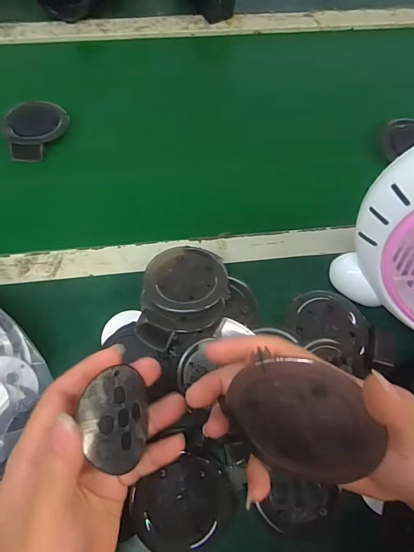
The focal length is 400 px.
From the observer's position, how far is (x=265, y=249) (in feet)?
1.63

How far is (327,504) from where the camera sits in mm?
375

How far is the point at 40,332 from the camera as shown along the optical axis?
0.42m

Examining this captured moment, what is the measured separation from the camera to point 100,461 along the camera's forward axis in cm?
22.4

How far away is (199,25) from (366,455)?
0.70m

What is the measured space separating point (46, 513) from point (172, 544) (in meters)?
0.19

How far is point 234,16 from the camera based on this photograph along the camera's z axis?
0.69 meters

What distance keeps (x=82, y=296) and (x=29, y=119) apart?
0.28 meters

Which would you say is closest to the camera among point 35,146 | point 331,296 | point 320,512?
point 320,512

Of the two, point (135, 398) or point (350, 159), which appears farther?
point (350, 159)

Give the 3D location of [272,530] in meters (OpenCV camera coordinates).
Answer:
(0.059, 0.230, 0.364)

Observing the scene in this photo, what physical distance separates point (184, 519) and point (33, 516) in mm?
190

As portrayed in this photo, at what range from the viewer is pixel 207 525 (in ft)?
1.18

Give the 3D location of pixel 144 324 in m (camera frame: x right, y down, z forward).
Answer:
(-0.066, 0.051, 0.419)

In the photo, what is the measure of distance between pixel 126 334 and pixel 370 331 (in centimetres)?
26.3

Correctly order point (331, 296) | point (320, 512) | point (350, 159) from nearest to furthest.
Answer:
point (320, 512) → point (331, 296) → point (350, 159)

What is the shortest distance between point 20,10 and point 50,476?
2.638ft

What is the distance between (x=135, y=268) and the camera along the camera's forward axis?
47.1cm

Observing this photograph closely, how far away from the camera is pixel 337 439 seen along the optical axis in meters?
0.23

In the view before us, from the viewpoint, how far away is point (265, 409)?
0.794 feet

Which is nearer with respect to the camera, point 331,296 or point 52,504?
point 52,504

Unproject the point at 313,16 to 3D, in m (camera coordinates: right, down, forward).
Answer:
(0.185, -0.451, 0.701)

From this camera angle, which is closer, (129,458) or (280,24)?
(129,458)
